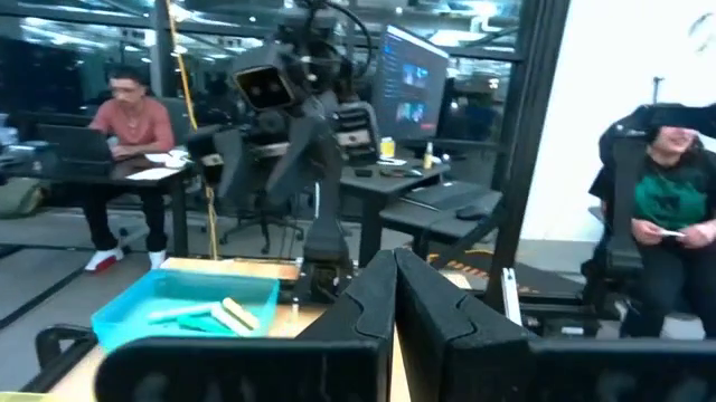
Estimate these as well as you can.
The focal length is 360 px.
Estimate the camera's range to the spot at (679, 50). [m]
Roughly 2.61 m
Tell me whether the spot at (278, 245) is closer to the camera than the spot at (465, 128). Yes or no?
Yes
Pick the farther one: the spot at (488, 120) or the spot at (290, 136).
The spot at (488, 120)
